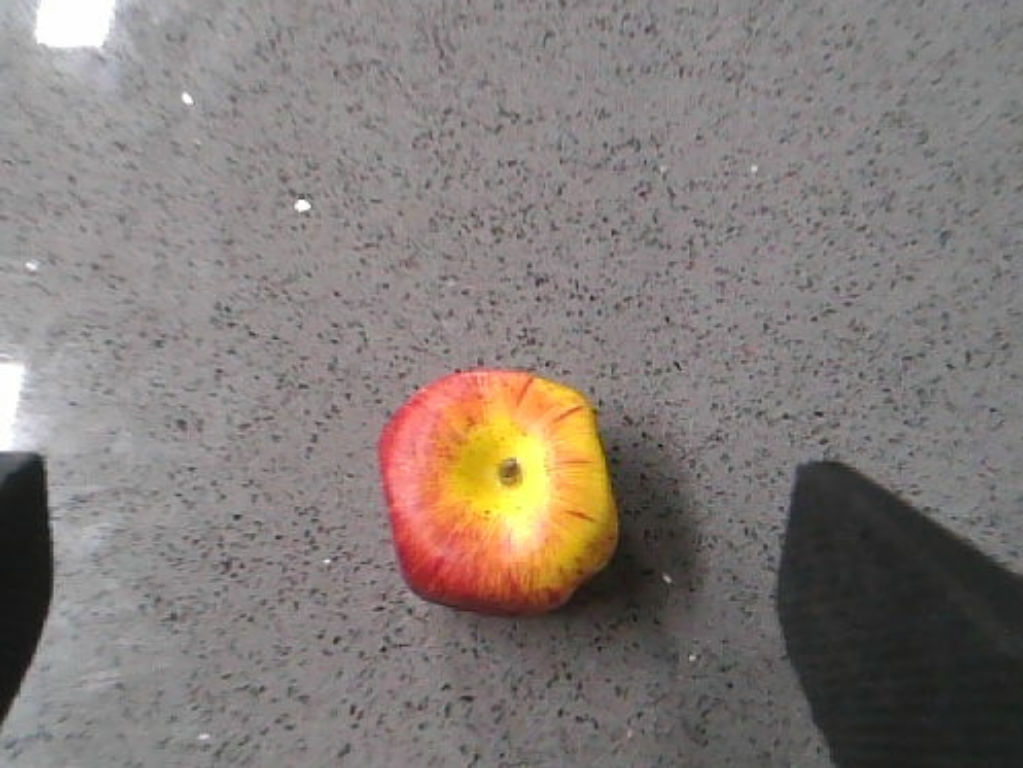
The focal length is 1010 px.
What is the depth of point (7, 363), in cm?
35.2
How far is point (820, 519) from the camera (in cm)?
10.9
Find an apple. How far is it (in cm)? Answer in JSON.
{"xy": [495, 464], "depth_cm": 27.3}
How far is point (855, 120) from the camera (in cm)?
38.8
